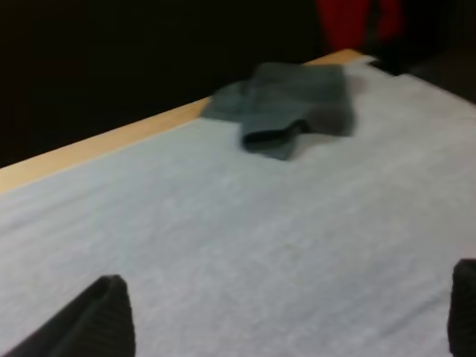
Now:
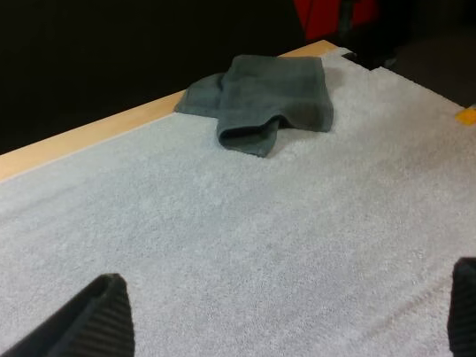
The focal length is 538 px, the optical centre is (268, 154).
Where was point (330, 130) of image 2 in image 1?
[351, 134]
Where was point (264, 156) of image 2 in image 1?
[285, 159]
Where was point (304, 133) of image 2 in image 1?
[325, 137]
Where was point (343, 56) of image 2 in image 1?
[367, 63]
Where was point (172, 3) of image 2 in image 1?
[197, 13]
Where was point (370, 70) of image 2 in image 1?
[393, 77]
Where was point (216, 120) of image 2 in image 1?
[239, 125]
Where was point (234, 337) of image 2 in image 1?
[250, 334]
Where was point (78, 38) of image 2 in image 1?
[106, 47]
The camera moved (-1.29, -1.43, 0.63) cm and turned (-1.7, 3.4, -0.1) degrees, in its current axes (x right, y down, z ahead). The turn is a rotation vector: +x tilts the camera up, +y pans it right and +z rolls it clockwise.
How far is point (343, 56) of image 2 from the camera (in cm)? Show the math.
In image 1: (367, 63)
Lens distortion: small
Without the rotation = (367, 63) rotated by (1.7, -3.4, 0.1) degrees = (335, 48)
Shift in x = 335 - 343 = -8 px, too small to triangulate
Estimated depth: about 84.3 cm
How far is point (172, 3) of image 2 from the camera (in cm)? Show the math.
In image 1: (197, 13)
Lens distortion: small
Without the rotation = (197, 13) rotated by (1.7, -3.4, 0.1) degrees = (164, -6)
Shift in y = -6 - 3 = -9 px, too small to triangulate
Estimated depth: about 74.6 cm
